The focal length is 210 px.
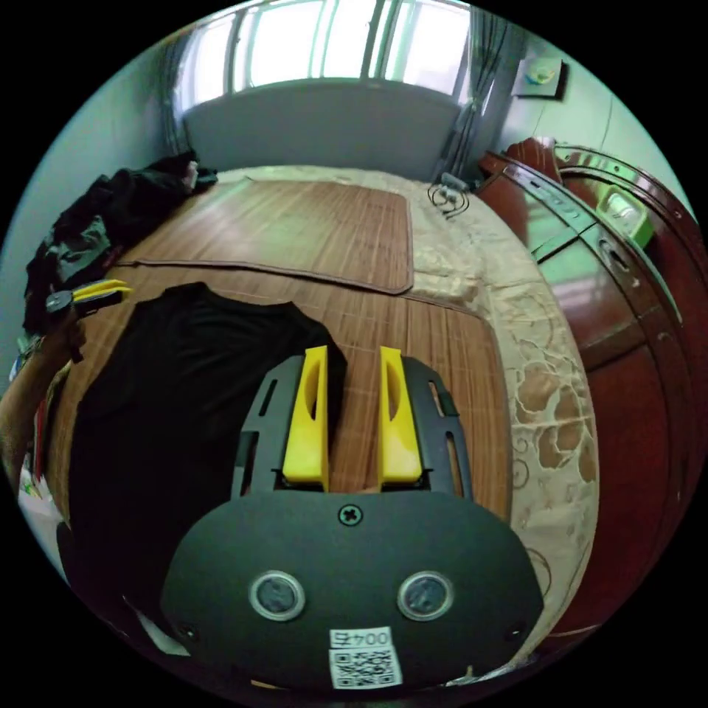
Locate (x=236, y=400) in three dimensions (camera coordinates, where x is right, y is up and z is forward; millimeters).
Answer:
(-212, -73, 319)

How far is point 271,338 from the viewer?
0.385m

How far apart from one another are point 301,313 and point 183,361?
0.886 feet

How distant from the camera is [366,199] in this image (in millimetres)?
769

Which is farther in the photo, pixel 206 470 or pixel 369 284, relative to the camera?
pixel 369 284

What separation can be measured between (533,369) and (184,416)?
0.761 m

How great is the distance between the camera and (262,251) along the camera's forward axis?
509 millimetres

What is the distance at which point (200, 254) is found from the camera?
0.484m

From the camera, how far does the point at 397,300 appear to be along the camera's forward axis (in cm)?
48.8

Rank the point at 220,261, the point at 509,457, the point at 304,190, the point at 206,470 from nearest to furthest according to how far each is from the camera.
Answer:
1. the point at 206,470
2. the point at 509,457
3. the point at 220,261
4. the point at 304,190

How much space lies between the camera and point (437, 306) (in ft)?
1.640

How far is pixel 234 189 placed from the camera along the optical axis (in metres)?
0.739

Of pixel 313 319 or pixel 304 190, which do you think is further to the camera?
pixel 304 190

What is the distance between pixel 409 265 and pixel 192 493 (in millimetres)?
742

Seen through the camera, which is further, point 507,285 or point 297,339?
point 507,285

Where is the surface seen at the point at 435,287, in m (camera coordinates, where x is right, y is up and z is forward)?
(0.220, 0.199, 0.532)

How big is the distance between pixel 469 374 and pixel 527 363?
17.9cm

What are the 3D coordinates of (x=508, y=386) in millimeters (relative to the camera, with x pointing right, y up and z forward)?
(364, -65, 412)

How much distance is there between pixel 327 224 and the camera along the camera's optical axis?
0.616 meters

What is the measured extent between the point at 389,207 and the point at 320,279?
1.942 feet

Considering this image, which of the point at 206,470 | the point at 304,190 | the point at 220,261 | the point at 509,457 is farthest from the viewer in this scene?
the point at 304,190

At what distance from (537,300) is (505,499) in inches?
22.20

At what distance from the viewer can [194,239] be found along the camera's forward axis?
520 millimetres
